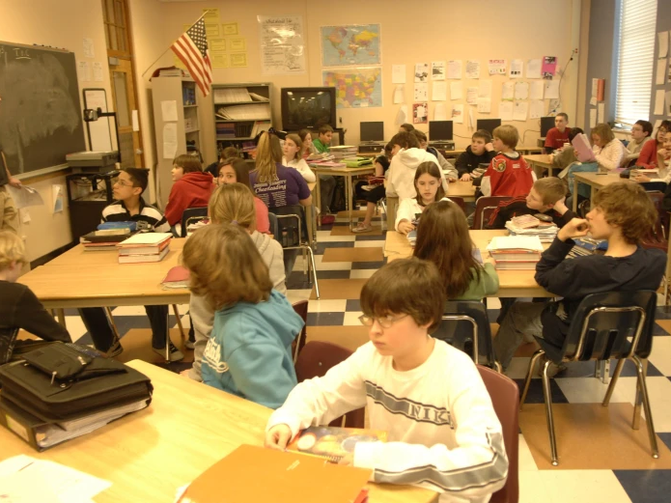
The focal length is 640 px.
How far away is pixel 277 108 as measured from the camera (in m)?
9.97

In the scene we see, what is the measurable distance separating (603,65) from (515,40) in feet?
4.55

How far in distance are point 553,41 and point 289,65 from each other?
3954 mm

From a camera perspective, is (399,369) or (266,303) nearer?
(399,369)

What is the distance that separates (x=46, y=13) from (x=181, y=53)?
130 centimetres

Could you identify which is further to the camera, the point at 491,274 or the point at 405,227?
the point at 405,227

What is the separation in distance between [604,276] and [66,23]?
6.15 m

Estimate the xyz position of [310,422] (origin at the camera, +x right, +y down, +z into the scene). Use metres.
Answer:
(-0.06, 0.39, 1.48)

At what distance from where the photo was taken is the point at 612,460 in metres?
2.60

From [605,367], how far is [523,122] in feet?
23.0

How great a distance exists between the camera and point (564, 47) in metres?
9.47

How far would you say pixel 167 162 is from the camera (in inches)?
349

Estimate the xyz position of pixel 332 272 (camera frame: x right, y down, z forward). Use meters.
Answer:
(-0.02, 0.18, 5.49)

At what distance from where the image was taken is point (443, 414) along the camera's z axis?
1463 millimetres

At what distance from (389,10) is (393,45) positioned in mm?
516

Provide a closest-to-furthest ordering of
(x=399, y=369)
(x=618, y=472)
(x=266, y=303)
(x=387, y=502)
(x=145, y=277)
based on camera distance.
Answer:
1. (x=387, y=502)
2. (x=399, y=369)
3. (x=266, y=303)
4. (x=618, y=472)
5. (x=145, y=277)

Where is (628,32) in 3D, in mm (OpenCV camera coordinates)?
(3721, -2788, 8130)

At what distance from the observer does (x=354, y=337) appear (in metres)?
3.97

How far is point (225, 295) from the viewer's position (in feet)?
6.10

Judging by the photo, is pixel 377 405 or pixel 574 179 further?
pixel 574 179

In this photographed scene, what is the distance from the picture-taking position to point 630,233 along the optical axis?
2.57m

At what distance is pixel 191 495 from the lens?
1203 mm

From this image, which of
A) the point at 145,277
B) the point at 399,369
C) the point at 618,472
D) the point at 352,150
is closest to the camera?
the point at 399,369
